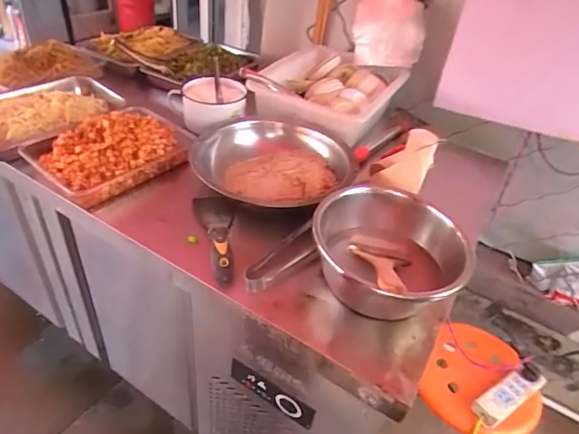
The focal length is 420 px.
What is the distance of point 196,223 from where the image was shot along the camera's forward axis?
0.690 metres

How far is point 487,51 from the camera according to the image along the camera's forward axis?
97.6 centimetres

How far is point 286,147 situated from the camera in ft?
2.856

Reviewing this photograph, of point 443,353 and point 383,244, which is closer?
point 383,244

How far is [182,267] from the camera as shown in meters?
0.618

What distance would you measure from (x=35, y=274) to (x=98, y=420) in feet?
1.499

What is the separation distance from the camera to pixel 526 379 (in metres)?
0.942

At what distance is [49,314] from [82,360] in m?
0.246

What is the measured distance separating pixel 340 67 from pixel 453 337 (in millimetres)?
727

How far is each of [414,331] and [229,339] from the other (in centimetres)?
28.5

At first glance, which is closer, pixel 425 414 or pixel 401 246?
pixel 401 246

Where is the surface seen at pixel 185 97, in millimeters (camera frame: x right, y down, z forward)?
(-224, -257, 896)

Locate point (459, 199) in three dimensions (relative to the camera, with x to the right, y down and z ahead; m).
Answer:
(0.420, -0.043, 1.068)

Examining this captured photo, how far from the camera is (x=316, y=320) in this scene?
0.594 m

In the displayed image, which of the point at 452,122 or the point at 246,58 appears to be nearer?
the point at 452,122

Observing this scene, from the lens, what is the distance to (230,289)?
23.76 inches

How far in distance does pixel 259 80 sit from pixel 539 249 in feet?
2.813

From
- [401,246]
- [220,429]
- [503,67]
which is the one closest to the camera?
[401,246]

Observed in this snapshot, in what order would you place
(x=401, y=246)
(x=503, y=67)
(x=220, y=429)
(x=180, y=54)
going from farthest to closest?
(x=180, y=54) → (x=503, y=67) → (x=220, y=429) → (x=401, y=246)

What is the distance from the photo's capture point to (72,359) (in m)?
1.372

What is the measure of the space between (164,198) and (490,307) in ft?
3.550

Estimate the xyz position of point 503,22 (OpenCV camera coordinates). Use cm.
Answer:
(45.4, -41.5, 92.0)

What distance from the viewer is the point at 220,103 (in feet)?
2.858
